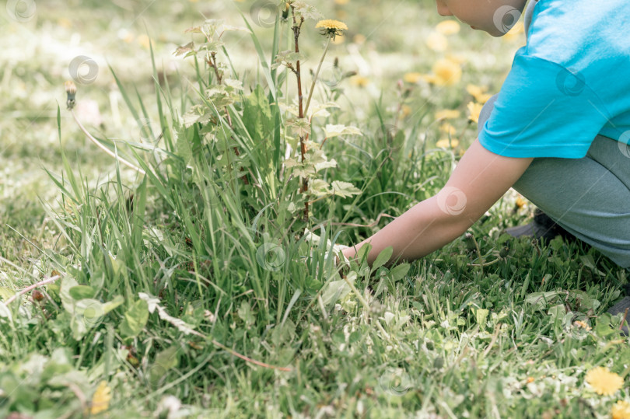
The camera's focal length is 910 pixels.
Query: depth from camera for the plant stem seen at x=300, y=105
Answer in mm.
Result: 975 millimeters
